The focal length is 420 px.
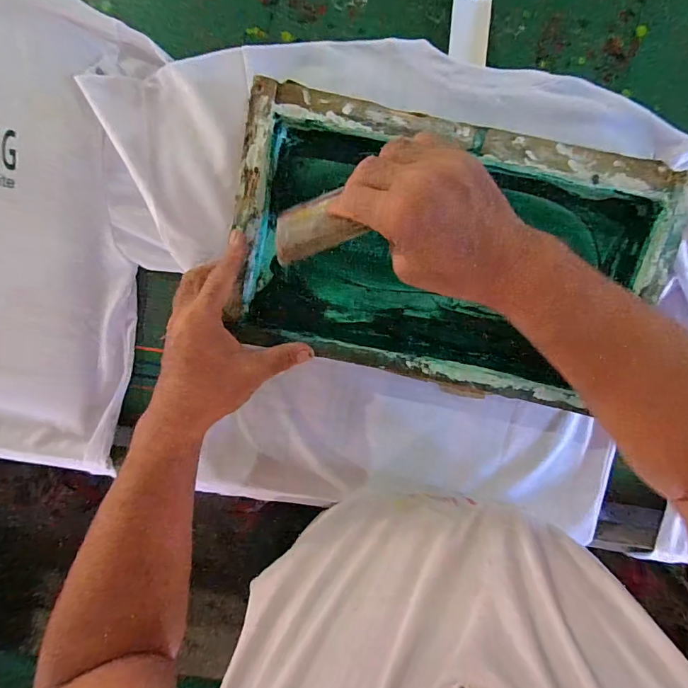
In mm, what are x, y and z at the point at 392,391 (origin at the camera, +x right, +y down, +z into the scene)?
(57, 53, 466)

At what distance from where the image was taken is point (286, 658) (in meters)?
0.26

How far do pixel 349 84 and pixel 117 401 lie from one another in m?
0.42

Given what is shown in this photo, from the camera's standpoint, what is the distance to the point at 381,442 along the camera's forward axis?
0.47 m

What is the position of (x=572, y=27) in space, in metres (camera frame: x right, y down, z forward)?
(0.224, -0.308, 0.391)

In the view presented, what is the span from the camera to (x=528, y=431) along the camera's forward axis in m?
0.45

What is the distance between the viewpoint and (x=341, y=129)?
37.3cm

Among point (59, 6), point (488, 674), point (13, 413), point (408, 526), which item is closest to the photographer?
point (488, 674)

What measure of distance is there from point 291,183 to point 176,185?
0.12 meters

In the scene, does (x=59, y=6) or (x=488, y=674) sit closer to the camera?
(x=488, y=674)

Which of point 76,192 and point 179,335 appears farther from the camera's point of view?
point 76,192

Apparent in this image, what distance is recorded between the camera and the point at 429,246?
27.8 centimetres

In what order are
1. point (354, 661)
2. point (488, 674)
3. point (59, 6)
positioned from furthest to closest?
point (59, 6)
point (354, 661)
point (488, 674)

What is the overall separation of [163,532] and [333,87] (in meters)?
0.43

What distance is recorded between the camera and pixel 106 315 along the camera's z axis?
1.553ft

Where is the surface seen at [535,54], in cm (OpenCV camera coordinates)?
(19.0, -28.5, 39.8)

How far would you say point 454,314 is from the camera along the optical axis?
1.413 feet

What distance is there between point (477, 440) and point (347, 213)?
0.29m

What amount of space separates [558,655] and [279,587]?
0.632 ft

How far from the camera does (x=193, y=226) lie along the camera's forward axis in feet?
1.46

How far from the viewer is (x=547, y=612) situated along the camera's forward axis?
10.34 inches

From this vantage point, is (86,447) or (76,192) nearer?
(76,192)

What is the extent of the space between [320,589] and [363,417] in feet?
0.63
